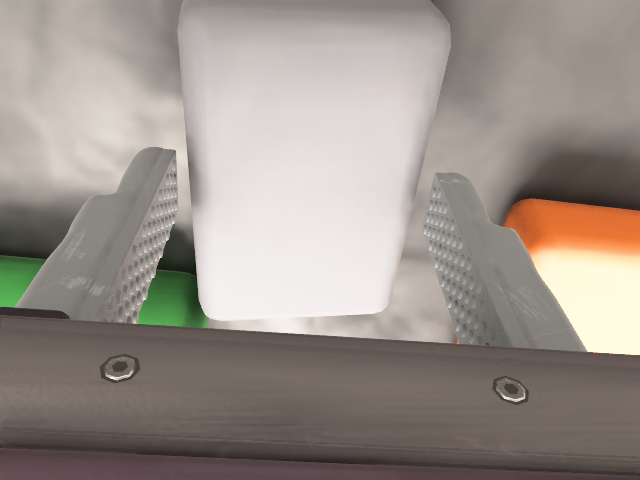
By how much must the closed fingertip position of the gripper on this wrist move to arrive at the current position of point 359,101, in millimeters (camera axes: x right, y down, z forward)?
(15, -22, -17)

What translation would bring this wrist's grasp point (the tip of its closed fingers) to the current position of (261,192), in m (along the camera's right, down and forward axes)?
(-0.012, 0.001, -0.003)

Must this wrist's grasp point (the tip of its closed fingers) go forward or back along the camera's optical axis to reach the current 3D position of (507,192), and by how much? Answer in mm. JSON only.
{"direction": "forward", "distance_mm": 41}

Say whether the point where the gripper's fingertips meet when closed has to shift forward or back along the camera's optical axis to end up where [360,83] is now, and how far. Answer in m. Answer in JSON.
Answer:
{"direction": "back", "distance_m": 0.020}

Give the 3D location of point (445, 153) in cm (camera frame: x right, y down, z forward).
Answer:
(4.4, -3.0, 19.4)

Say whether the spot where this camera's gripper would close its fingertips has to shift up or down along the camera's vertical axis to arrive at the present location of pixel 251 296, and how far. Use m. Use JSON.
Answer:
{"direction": "down", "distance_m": 0.033}

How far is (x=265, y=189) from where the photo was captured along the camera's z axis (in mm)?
160

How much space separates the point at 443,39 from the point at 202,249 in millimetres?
93

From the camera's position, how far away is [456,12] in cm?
16.8

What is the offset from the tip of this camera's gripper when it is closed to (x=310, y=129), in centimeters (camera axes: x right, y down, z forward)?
(0.2, -1.5, -1.4)

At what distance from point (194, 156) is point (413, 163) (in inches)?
2.45

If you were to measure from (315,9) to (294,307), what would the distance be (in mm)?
99

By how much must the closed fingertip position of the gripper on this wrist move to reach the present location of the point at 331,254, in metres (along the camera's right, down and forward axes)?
(0.008, 0.019, 0.017)

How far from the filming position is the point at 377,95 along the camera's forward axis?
0.15 m

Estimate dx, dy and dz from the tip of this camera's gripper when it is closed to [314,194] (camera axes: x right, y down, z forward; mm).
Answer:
(3, 1, 0)

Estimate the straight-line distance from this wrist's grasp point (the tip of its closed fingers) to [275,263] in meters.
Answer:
0.03

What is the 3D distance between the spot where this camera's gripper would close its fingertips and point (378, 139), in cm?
2.6

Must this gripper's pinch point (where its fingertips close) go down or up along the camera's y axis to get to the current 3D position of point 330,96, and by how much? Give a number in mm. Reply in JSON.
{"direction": "up", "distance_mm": 23}

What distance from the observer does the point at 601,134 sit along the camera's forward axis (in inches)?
7.59

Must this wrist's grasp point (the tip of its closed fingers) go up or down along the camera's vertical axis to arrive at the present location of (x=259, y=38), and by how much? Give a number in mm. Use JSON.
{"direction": "up", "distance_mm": 33}
